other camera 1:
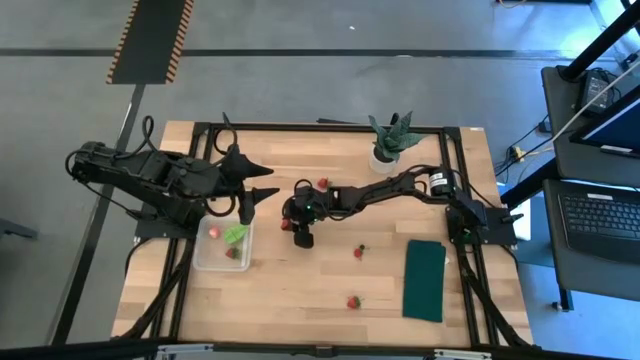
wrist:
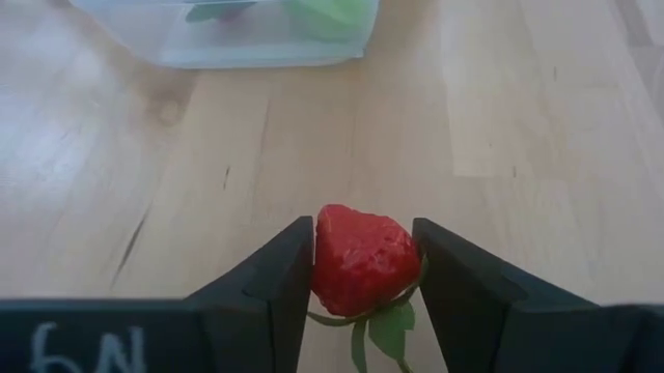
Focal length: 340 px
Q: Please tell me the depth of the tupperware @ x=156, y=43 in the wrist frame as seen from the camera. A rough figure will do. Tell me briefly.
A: About 19 centimetres.
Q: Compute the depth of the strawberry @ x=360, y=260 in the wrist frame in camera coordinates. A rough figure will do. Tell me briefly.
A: Somewhere near 9 centimetres.
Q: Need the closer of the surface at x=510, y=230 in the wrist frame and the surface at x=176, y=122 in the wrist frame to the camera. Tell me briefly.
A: Pretty sure it's the surface at x=510, y=230 in the wrist frame.
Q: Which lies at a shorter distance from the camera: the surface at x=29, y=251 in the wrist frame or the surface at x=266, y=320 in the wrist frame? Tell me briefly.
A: The surface at x=266, y=320 in the wrist frame is the nearer one.
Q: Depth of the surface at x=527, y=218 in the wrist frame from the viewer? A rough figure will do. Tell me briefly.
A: Somewhere near 14 centimetres.
